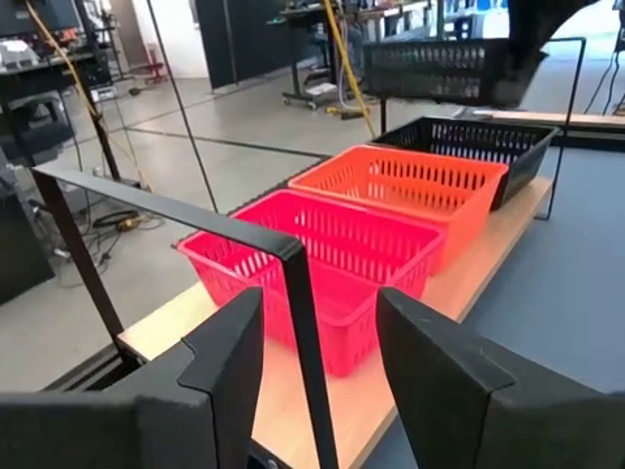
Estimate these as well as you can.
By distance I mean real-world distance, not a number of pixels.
Euclidean the point at <81, 362>–the point at <8, 154>: 153 cm
Euclidean the point at <376, 222>–the point at <590, 300>: 19 cm
Euclidean the point at <89, 228>–the point at <17, 55>: 105 cm
far object the point at <81, 362> vs the point at <376, 222>: the point at <81, 362>
